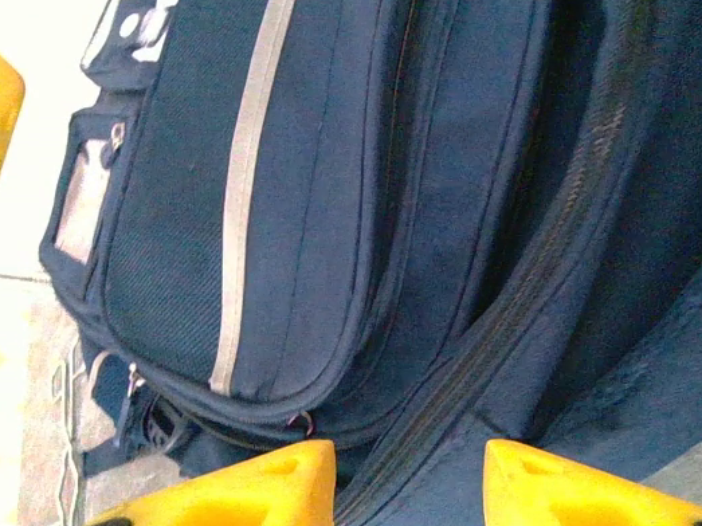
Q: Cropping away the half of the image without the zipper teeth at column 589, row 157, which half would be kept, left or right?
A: right
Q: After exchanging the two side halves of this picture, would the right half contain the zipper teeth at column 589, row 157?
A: no
